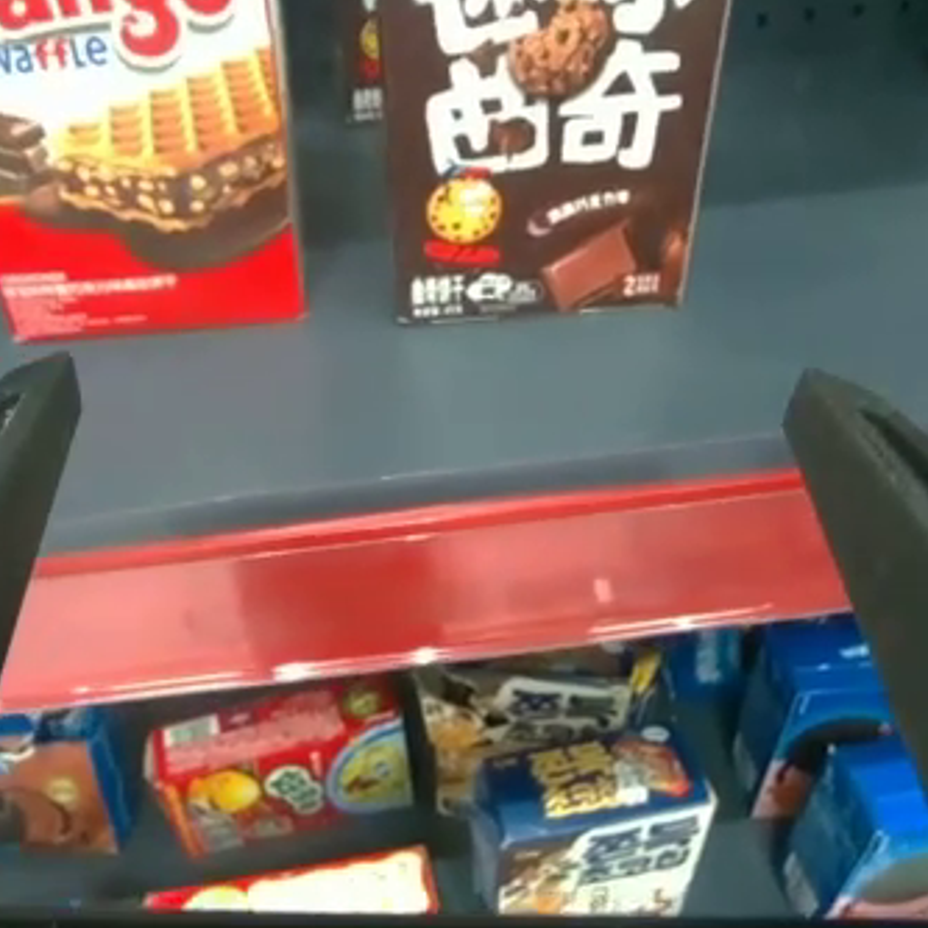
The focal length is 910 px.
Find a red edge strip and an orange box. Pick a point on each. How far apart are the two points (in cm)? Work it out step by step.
Red edge strip: at (369, 592), depth ≈ 23.5 cm
Orange box: at (282, 764), depth ≈ 56.2 cm
Difference across the image ≈ 16.6 cm
Depth difference = 56.2 - 23.5 = 32.7 cm
Total distance = √(difference across the image² + depth difference²) = √(16.6² + 32.7²) = 36.7 cm
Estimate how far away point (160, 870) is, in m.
0.586
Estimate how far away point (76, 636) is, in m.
0.235
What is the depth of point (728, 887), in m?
0.558
